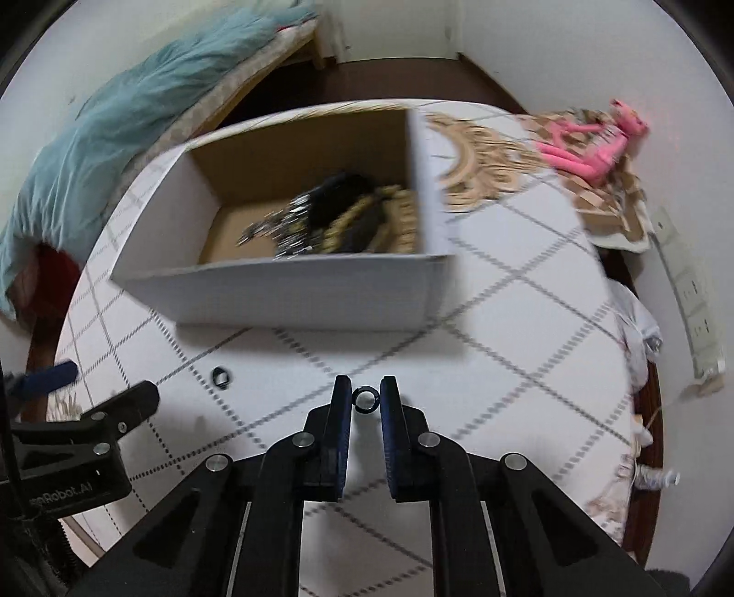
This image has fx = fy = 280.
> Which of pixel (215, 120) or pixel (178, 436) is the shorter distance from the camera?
pixel (178, 436)
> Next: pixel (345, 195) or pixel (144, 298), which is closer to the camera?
pixel (144, 298)
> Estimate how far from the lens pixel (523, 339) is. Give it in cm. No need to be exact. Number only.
14
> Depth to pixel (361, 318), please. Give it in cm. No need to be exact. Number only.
14
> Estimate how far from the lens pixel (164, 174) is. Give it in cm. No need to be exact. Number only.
15
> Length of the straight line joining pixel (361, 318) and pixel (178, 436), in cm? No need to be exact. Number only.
14
